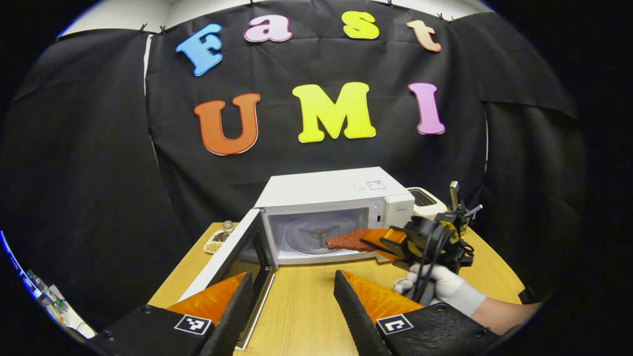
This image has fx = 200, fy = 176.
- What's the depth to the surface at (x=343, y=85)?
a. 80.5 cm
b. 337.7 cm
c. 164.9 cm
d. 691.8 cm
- a. 80.5 cm
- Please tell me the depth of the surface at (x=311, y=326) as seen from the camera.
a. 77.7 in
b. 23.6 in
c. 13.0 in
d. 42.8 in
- c. 13.0 in
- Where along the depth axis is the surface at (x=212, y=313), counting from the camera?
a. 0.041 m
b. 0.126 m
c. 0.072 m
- c. 0.072 m
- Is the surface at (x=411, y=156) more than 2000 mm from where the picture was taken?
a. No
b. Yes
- a. No
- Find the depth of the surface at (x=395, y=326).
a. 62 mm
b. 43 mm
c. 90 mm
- a. 62 mm
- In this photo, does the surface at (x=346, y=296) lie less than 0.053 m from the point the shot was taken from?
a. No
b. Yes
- a. No
